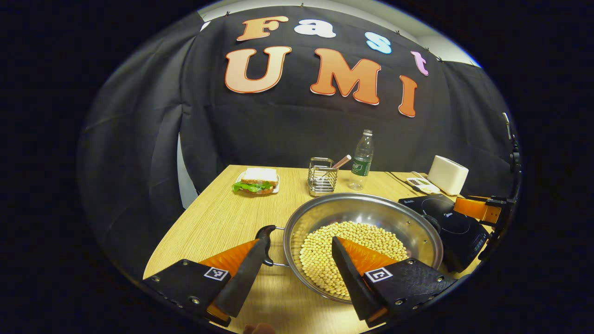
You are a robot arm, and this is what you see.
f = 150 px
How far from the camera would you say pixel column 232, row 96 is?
0.575 m
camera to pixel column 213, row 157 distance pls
0.712 m
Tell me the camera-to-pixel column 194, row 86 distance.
0.504 m
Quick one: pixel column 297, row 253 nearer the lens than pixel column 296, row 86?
yes
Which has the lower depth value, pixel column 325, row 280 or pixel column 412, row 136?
pixel column 325, row 280
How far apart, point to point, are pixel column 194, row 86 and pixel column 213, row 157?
0.468 m
